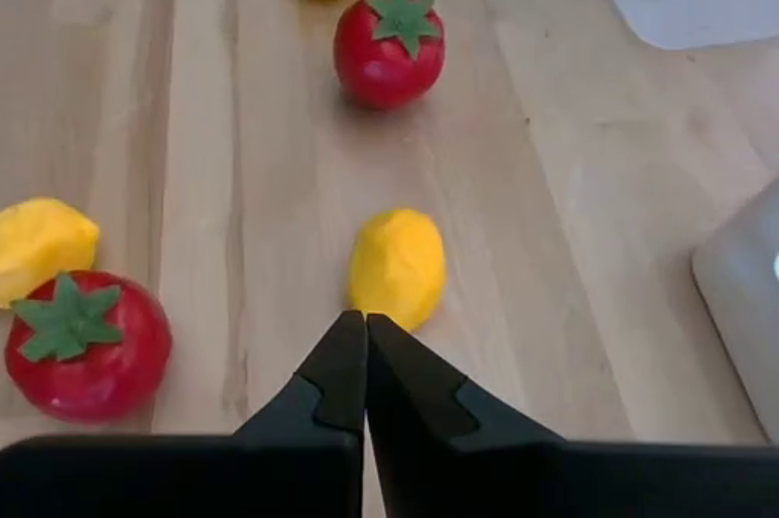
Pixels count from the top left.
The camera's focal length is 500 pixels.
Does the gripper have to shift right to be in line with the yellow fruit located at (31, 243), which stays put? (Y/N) N
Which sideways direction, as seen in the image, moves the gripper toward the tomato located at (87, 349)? left
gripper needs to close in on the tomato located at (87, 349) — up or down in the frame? down
